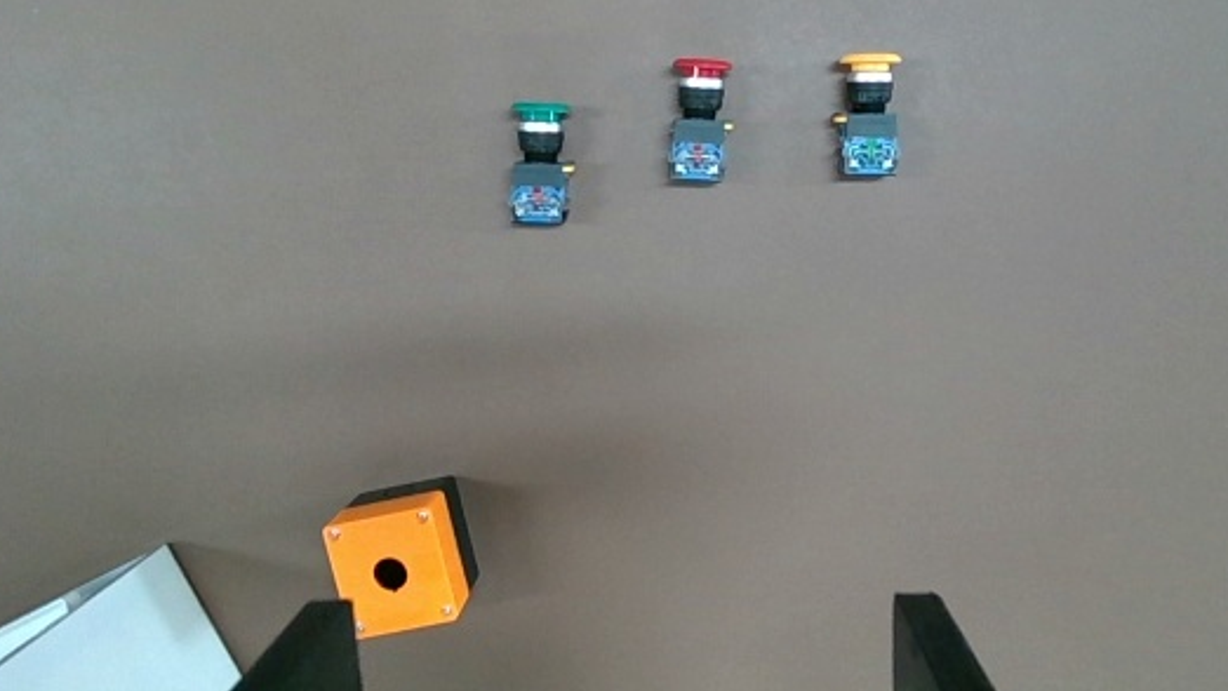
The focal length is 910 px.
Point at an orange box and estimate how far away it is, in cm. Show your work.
Position in the image: (401, 553)
Edges: (334, 574), (469, 543)
Apparent size = sqrt((469 - 334)**2 + (574 - 543)**2) = 139 px
Real size ~ 8.7 cm
Depth = focal length * real size / apparent size = 910 * 8.7 / 139 = 57.0 cm
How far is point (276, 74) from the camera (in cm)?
60.7
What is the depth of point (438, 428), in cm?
63.7
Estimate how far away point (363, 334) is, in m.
0.629
